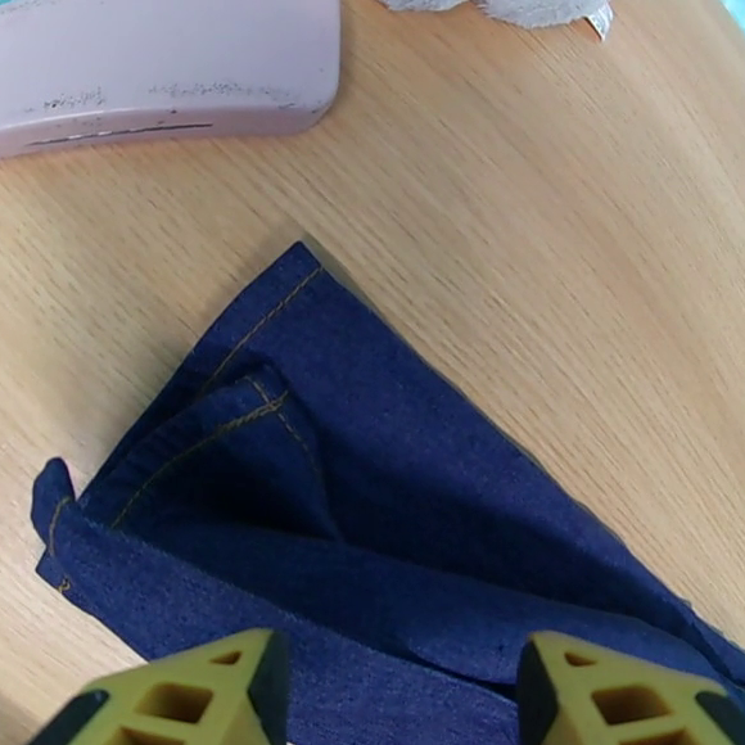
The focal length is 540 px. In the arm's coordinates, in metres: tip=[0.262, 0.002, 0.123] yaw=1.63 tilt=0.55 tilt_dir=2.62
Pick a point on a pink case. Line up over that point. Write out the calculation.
Pink case: at (49, 75)
Spot straight below the gripper: (319, 520)
Gap right in the image ≈ -0.108 m
Gap up in the image ≈ 0.158 m
Image right, in the arm's axes = (cos(yaw), sin(yaw)) = (cos(1.63), sin(1.63)) = (-0.059, 0.998)
Image up, in the arm's axes = (-sin(yaw), cos(yaw)) = (-0.998, -0.059)
Move = gap right · image right + gap up · image up = -0.108 · (-0.059, 0.998) + 0.158 · (-0.998, -0.059) = (-0.151, -0.117) m
Target = tip + move = (0.262, 0.002) + (-0.151, -0.117) = (0.111, -0.115) m
Length of the move = √((-0.151)² + (-0.117)²) = 0.191 m
Lined up before the move (within 0.02 m)? 0.191 ≥ 0.02, so no
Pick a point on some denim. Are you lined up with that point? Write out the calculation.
Denim: at (310, 490)
Spot straight below the gripper: (319, 520)
Gap right in the image ≈ -0.003 m
Gap up in the image ≈ 0.011 m
Image right, in the arm's axes = (cos(yaw), sin(yaw)) = (cos(1.63), sin(1.63)) = (-0.059, 0.998)
Image up, in the arm's axes = (-sin(yaw), cos(yaw)) = (-0.998, -0.059)
Move = gap right · image right + gap up · image up = -0.003 · (-0.059, 0.998) + 0.011 · (-0.998, -0.059) = (-0.011, -0.004) m
Target = tip + move = (0.262, 0.002) + (-0.011, -0.004) = (0.251, -0.002) m
Length of the move = √((-0.011)² + (-0.004)²) = 0.012 m
Lined up (within 0.02 m)? 0.012 < 0.02, so yes
